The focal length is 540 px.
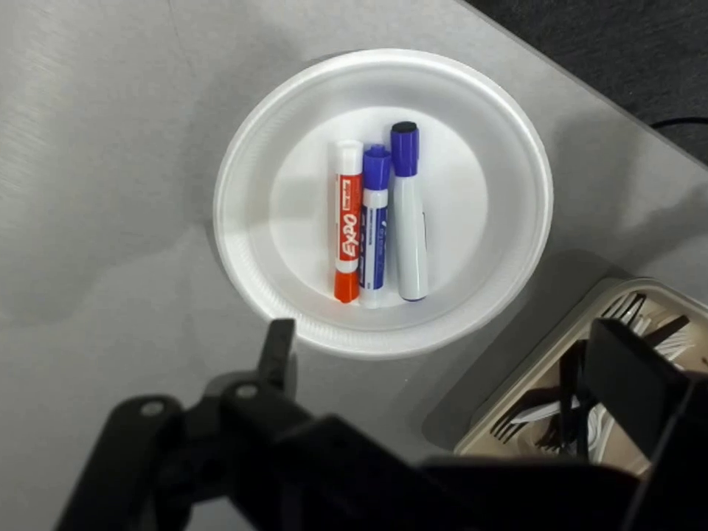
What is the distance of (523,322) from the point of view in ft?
1.438

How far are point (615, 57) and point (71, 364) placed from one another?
1134 mm

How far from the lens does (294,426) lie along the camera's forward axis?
0.099 metres

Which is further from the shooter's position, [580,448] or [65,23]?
[580,448]

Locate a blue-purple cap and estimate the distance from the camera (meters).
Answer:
(405, 153), 0.346 meters

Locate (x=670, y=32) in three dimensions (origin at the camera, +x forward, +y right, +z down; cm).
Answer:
(109.8, 62.6, -46.2)

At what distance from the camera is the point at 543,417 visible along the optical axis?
0.470m

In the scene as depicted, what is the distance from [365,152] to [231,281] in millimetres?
143

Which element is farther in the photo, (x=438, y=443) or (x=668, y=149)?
(x=438, y=443)

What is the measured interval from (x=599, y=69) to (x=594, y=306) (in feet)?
2.943

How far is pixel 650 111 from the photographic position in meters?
1.172

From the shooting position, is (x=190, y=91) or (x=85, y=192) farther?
(x=85, y=192)

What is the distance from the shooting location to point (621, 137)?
364mm

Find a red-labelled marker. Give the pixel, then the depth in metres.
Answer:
(349,220), 0.369 metres

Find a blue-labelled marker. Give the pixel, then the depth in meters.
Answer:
(374, 237), 0.376 meters

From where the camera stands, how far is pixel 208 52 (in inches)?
12.84

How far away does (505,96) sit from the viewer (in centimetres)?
32.3

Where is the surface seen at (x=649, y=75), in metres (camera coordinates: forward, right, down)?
(1.136, 0.606, -0.390)

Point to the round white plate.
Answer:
[234,206]

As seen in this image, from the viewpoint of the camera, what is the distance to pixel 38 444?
49.6 centimetres
